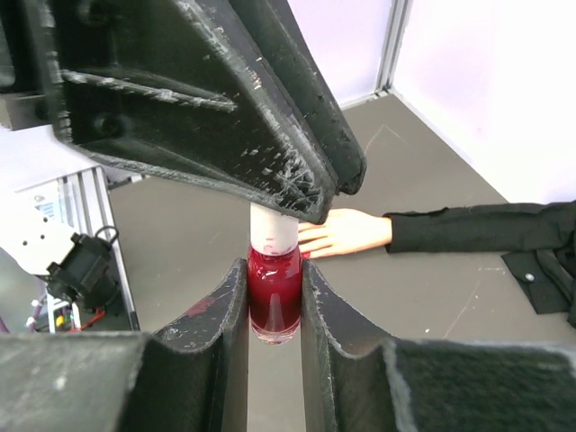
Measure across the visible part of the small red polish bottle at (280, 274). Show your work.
Actual size ≈ 1.9 cm
Edge pixels: (247, 274), (301, 274)
Size in the image = 301 - 247 = 54 px
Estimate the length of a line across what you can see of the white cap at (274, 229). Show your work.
Actual size ≈ 1.5 cm
Edge pixels: (250, 229), (297, 229)
Size in the image = 297 - 250 = 47 px
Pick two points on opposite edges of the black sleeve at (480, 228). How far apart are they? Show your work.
Actual size ≈ 7.9 cm
Edge pixels: (480, 206), (481, 250)
Size in the image = √((481 - 480)² + (250 - 206)²) = 44 px
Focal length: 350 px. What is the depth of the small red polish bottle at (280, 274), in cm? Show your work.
Distance = focal length × actual size / size in the image = 350 × 1.9 / 54 = 12.3 cm
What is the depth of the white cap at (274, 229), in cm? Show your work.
Distance = focal length × actual size / size in the image = 350 × 1.5 / 47 = 11.2 cm
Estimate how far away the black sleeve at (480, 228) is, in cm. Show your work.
Distance = focal length × actual size / size in the image = 350 × 7.9 / 44 = 62.8 cm
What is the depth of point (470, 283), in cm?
58.5
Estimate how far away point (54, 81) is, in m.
0.096
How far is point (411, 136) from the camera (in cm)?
79.4
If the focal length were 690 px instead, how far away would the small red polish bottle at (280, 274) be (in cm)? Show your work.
Distance = focal length × actual size / size in the image = 690 × 1.9 / 54 = 24.3 cm
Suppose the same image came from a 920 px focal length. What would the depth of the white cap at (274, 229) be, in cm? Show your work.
Distance = focal length × actual size / size in the image = 920 × 1.5 / 47 = 29.4 cm
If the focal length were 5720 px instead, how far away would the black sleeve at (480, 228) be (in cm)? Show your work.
Distance = focal length × actual size / size in the image = 5720 × 7.9 / 44 = 1027.0 cm
